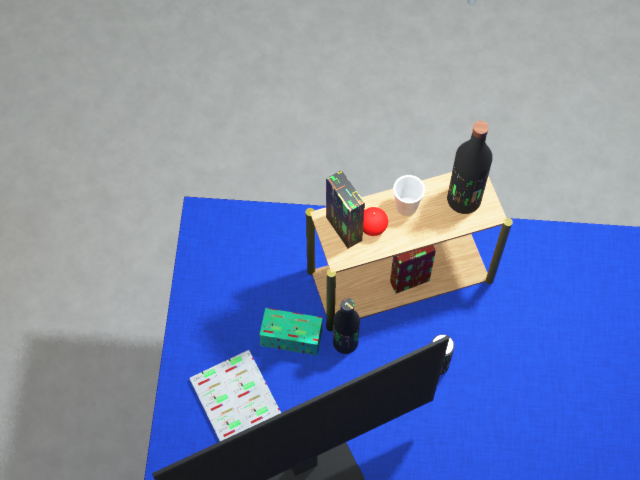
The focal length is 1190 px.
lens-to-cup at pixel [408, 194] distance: 2.60 m.
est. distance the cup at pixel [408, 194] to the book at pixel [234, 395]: 0.61 m.
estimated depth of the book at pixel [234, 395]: 2.73 m.
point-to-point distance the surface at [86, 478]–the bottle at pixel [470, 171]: 1.75 m.
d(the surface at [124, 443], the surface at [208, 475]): 1.39 m.
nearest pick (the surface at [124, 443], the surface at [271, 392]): The surface at [271, 392].
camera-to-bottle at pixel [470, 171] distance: 2.43 m.
